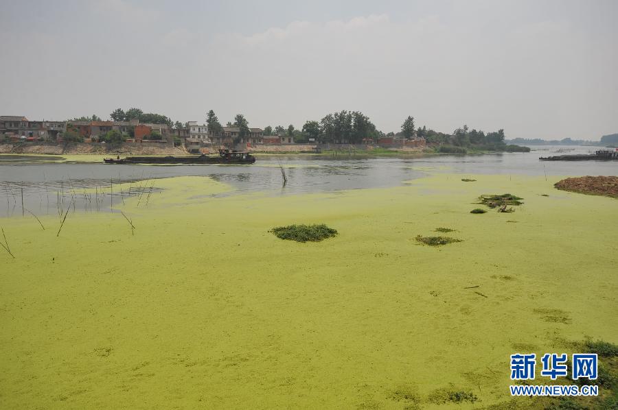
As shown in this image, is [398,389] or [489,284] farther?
[489,284]

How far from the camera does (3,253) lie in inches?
372

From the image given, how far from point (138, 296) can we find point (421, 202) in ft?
48.2

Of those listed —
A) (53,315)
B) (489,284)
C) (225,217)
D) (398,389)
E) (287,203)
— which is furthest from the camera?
(287,203)

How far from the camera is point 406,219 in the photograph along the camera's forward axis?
14.1 metres

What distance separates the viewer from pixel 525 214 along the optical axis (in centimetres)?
1504

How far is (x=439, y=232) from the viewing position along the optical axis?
39.0 feet

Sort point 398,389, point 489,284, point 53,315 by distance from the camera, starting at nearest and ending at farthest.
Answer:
point 398,389
point 53,315
point 489,284

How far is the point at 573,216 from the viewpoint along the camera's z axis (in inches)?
575

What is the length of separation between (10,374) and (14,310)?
6.88ft

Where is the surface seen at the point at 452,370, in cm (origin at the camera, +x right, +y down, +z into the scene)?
(175, 202, 461)

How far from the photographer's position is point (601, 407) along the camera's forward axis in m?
3.97

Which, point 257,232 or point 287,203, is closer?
point 257,232

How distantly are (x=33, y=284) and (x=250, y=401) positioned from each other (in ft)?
18.9

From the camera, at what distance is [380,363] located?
186 inches

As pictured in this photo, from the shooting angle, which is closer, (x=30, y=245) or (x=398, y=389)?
(x=398, y=389)

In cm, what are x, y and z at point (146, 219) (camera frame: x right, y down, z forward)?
(-602, 52, 1405)

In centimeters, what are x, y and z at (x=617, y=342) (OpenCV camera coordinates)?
(425, 189, 521)

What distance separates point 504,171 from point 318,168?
76.4 ft

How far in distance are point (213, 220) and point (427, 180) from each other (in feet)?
77.3

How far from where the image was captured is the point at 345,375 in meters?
4.50

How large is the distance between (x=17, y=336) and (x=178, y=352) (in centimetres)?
247

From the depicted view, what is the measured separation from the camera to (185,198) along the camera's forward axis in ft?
68.7
